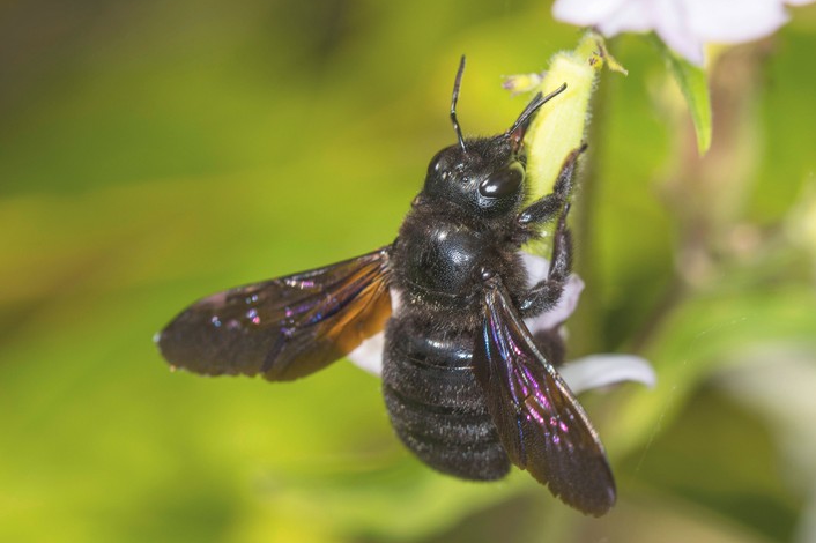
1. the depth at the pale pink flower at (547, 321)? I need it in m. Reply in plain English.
Relative to the camera, the pale pink flower at (547, 321) sits at a depth of 0.123 m.
